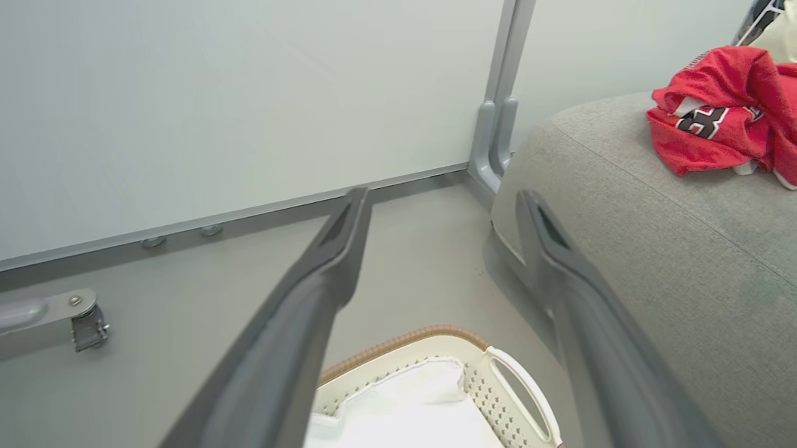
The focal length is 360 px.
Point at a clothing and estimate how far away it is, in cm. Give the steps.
Position in the image: (744, 111)
Endpoints: (740, 165), (756, 47)
Apparent size = √((756 − 740)² + (165 − 47)²) = 119 px
Physical size ≈ 13.1 cm
Depth = focal length × physical size / apparent size = 360 × 13.1 / 119 = 39.6 cm
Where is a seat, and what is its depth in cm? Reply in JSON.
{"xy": [698, 281], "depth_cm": 38.5}
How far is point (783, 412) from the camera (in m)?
0.329
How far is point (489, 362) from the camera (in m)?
0.445
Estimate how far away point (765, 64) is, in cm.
37.9
